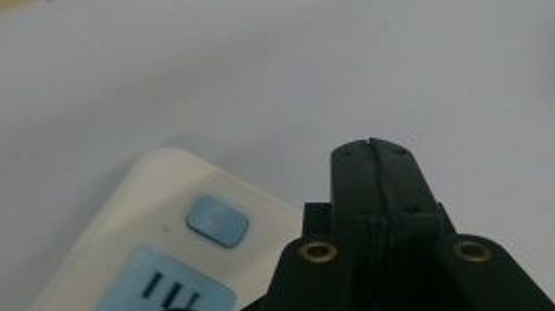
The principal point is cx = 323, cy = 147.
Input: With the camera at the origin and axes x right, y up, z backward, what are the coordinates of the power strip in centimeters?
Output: (-4.2, -2.9, -13.6)
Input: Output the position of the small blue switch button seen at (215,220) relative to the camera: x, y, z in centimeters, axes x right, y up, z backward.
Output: (-3.3, -2.3, -14.0)
